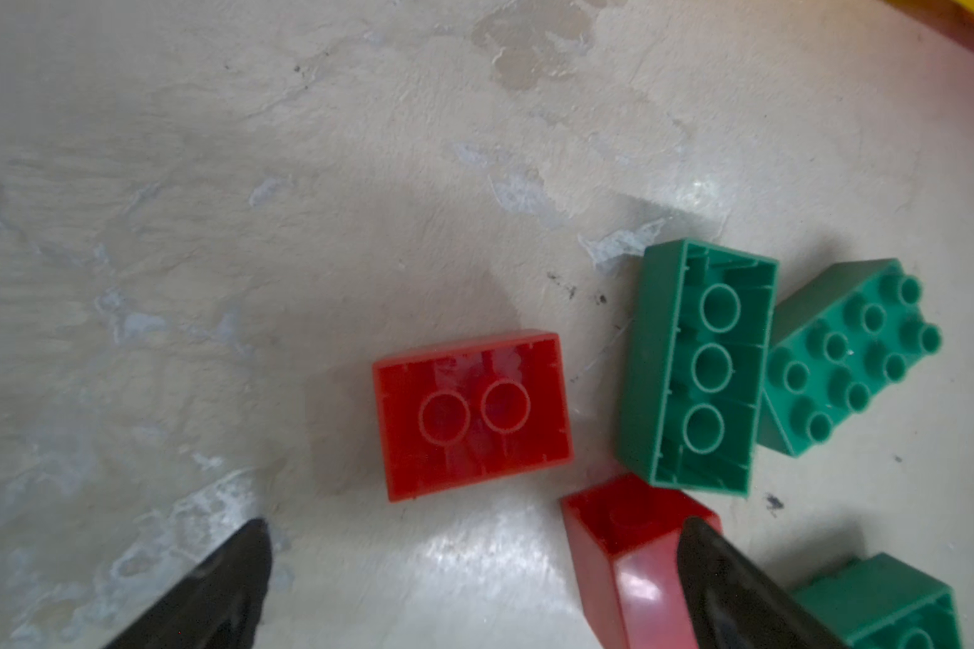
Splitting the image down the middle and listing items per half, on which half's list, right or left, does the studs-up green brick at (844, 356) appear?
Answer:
right
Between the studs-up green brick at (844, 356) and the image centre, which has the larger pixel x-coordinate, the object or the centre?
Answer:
the object
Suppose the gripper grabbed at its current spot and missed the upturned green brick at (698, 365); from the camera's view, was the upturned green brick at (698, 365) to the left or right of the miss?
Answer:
right
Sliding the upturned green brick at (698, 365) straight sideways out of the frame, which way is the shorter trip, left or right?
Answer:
right
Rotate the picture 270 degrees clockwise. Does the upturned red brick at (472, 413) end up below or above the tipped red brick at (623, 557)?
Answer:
below
